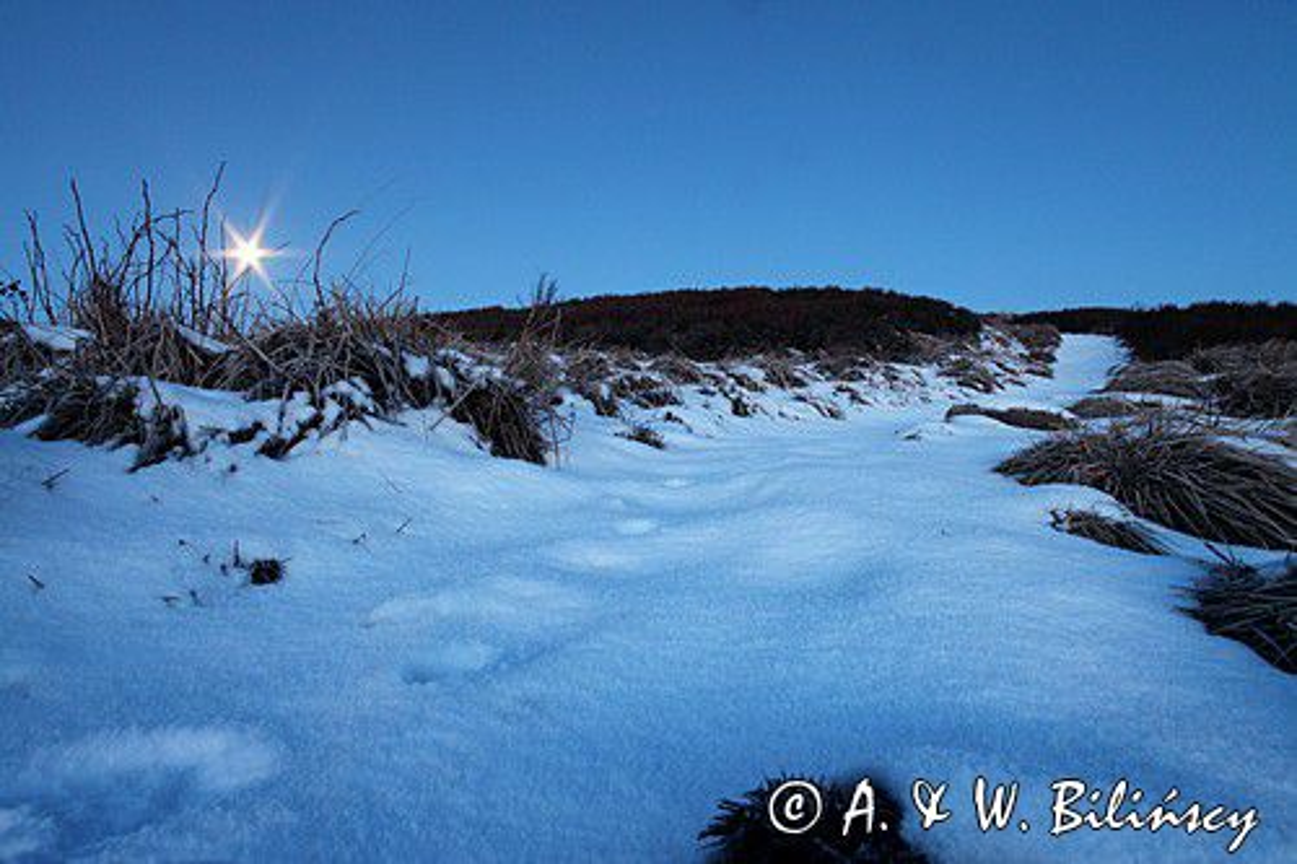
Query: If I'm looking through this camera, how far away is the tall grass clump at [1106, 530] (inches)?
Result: Somewhere near 100.9 in.
